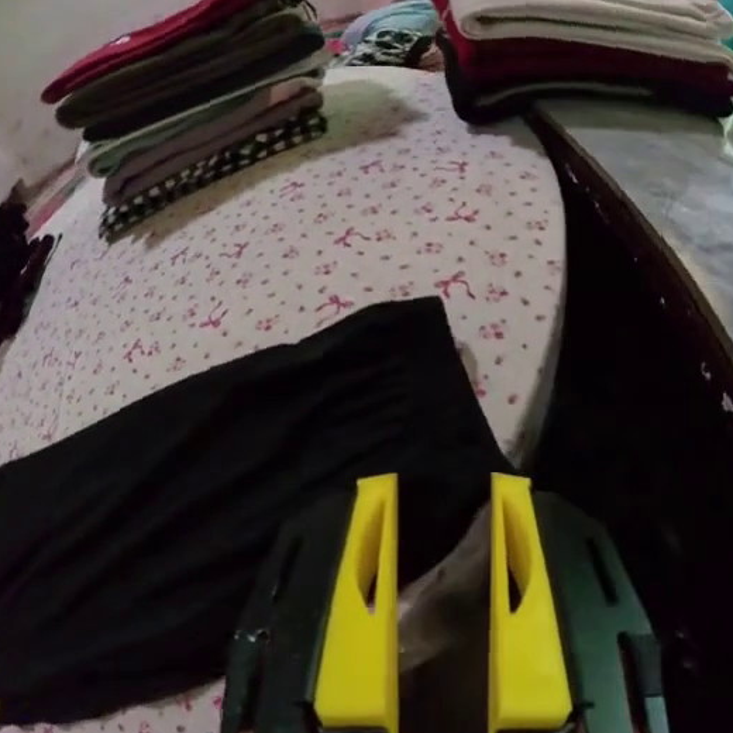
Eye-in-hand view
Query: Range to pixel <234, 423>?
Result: 336 mm
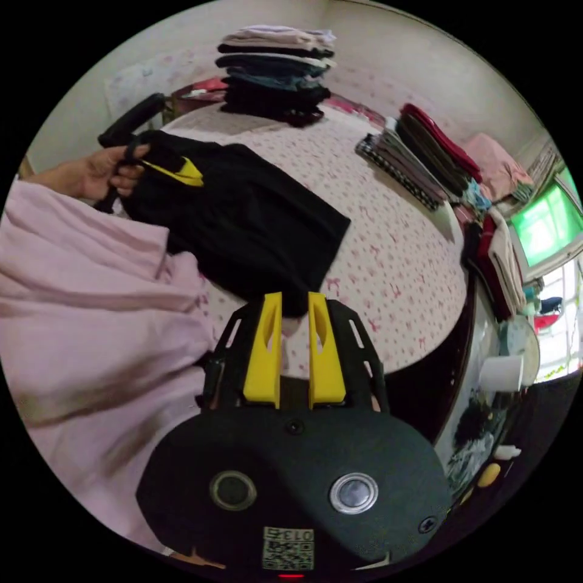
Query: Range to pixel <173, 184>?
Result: 305 mm
